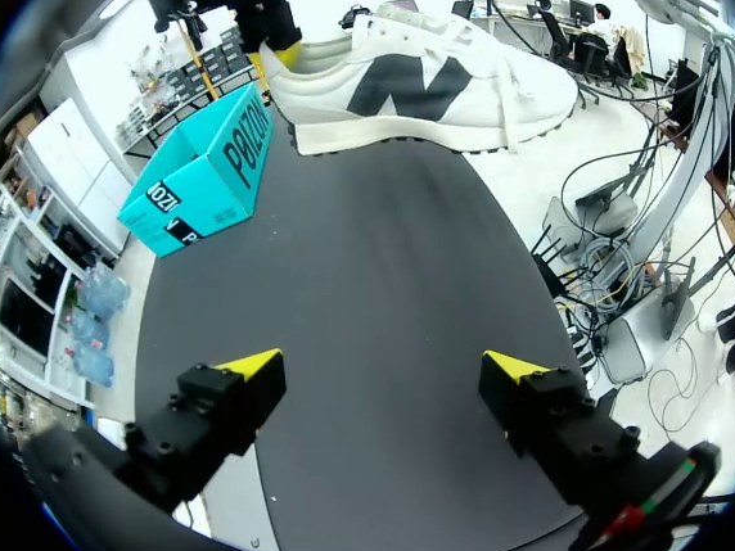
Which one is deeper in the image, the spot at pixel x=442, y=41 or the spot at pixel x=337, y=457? The spot at pixel x=337, y=457
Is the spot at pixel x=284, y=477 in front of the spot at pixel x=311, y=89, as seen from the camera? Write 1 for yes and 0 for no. 0
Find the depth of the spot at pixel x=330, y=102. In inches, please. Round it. 7 inches
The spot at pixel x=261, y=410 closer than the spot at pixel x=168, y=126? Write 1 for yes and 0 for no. 1
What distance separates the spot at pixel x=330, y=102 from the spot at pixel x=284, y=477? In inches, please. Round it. 15 inches
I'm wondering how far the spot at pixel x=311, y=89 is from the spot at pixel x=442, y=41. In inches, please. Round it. 4 inches
